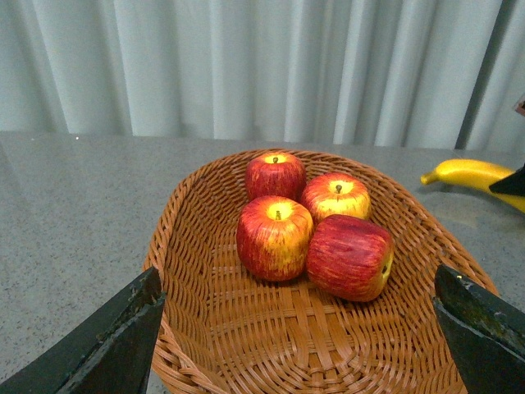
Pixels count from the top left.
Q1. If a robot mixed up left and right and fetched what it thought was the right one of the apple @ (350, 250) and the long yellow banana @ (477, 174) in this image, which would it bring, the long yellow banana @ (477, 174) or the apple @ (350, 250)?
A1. the apple

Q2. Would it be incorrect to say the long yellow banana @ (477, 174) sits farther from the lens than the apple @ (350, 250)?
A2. no

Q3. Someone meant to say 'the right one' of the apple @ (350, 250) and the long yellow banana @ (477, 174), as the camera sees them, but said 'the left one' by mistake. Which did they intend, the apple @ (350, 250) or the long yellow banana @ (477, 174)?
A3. the long yellow banana

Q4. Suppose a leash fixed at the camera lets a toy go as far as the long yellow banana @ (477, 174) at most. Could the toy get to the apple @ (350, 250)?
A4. yes

